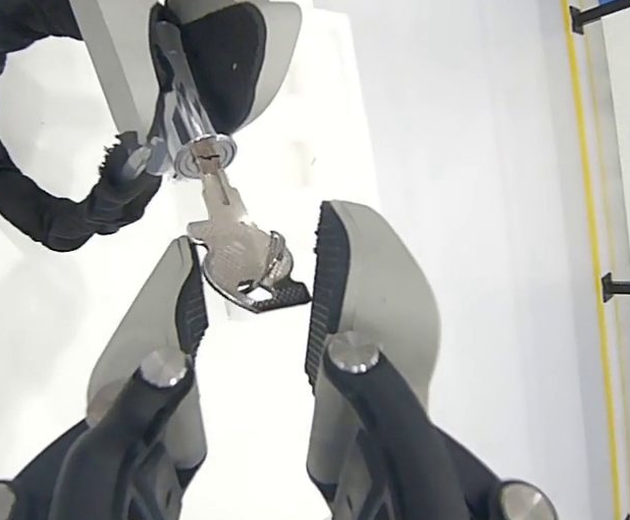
Tell me the distance from the viewpoint to pixel (523,313).
A: 1.15 m B: 4.17 m C: 2.19 m
C: 2.19 m
whats closer to the camera pixel (504,348) or pixel (601,411)
A: pixel (504,348) B: pixel (601,411)
A: pixel (504,348)
Is pixel (454,224) more remote from the camera than pixel (283,362)?
A: No B: Yes
B: Yes
pixel (405,42) further than 0.7 m from cam
A: No B: Yes
B: Yes
is the camera less than 0.94 m away from pixel (531,391)
A: No B: Yes
A: No
Can you measure pixel (601,411) to pixel (531,391)?
A: 0.51 m B: 2.51 m C: 1.48 m D: 0.87 m
D: 0.87 m
